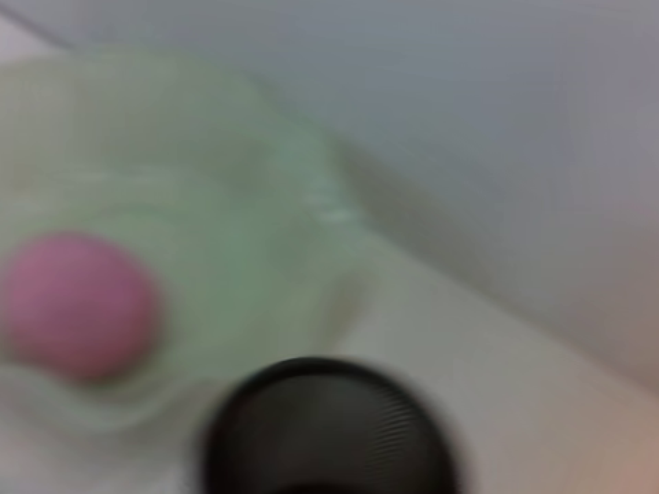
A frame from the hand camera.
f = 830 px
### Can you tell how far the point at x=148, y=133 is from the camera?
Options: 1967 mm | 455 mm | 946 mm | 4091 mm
455 mm

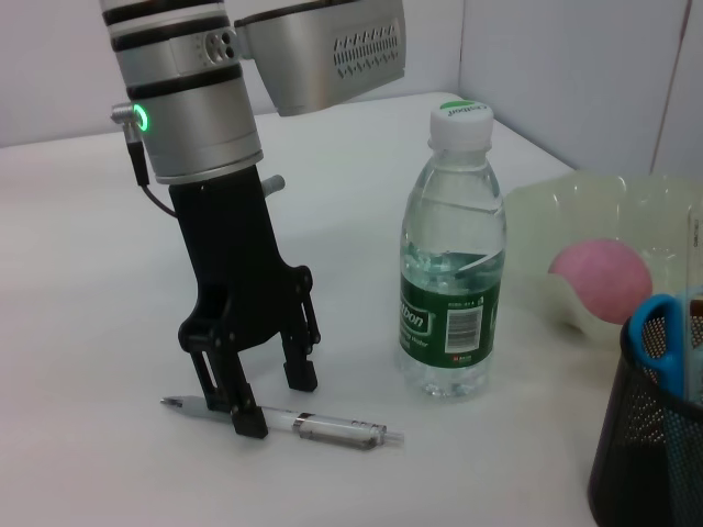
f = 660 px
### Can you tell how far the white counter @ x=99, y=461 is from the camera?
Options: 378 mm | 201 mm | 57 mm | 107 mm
378 mm

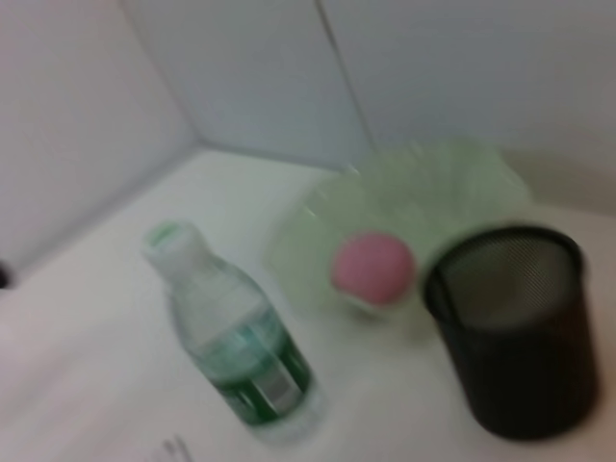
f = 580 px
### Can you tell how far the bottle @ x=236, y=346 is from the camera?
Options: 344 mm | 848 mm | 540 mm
344 mm

